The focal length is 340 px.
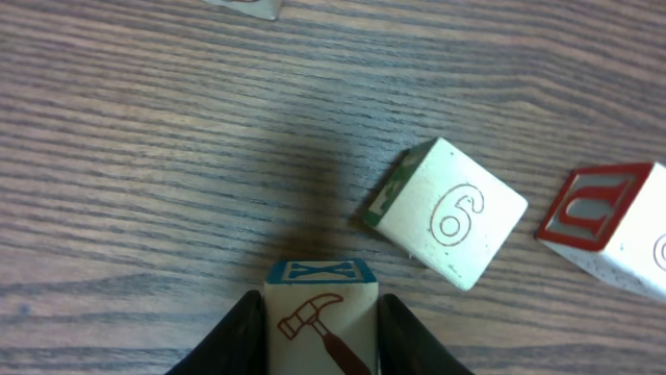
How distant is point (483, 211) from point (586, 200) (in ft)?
0.152

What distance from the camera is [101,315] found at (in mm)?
114

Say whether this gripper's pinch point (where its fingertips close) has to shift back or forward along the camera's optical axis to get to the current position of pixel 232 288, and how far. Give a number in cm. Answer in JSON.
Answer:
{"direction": "forward", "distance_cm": 2.0}

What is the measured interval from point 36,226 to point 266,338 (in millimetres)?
92

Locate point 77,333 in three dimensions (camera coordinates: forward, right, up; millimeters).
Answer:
(114, -86, -50)

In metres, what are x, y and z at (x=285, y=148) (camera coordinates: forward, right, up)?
(0.115, -0.015, 0.013)

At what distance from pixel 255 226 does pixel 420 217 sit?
5.7 cm

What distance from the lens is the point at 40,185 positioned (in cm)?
11.3

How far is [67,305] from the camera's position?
114mm

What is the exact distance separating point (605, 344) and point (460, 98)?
0.103 m

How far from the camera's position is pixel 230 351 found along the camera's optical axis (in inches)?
2.44

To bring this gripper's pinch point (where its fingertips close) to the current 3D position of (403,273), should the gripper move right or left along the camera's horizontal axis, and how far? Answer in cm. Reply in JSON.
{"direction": "right", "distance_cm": 2.6}

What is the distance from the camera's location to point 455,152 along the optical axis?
0.086 metres

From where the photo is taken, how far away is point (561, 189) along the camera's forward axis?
0.119m

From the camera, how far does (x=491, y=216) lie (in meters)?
0.087

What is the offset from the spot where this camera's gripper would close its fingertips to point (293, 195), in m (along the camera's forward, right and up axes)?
(0.020, -0.012, 0.032)

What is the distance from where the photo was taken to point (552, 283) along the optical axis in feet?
0.392

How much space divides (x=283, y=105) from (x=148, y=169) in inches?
1.99

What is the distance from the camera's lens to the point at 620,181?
0.323ft

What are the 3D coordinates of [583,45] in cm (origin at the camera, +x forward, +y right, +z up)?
(12.0, 9.1, 5.0)

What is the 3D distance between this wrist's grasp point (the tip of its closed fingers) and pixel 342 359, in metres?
0.015

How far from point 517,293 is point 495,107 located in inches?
2.60
